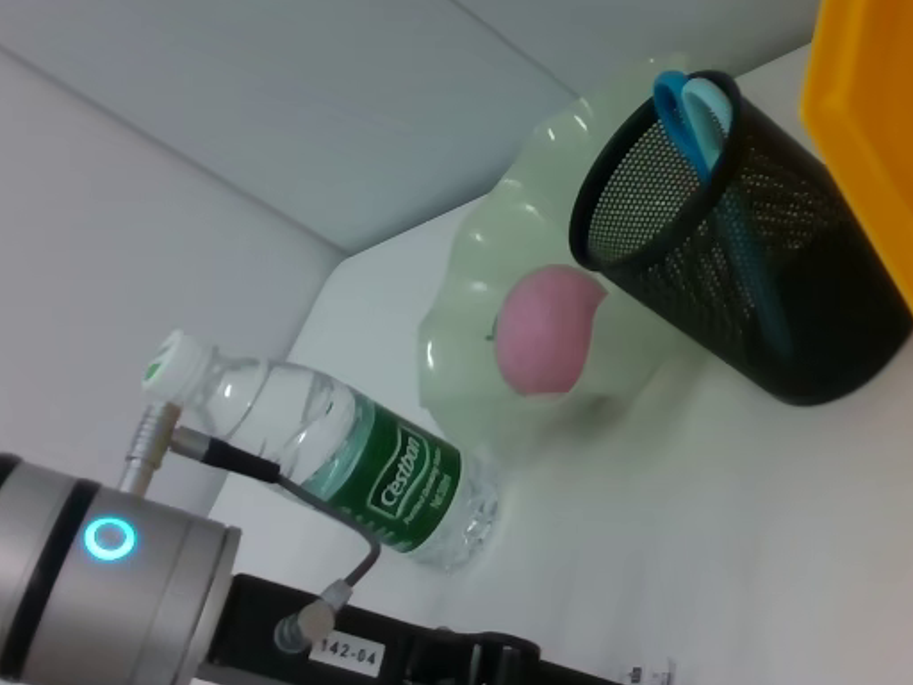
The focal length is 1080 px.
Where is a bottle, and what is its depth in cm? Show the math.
Location: (425, 496)
Edge pixels: (161, 350), (488, 533)
Size in pixels = √((488 − 161)² + (533 − 350)²) = 375 px
Physical size ≈ 17.7 cm
Depth = focal length × physical size / size in pixels = 1080 × 17.7 / 375 = 51.0 cm
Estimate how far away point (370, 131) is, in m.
0.796
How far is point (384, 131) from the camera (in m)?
0.789
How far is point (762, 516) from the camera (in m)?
0.391
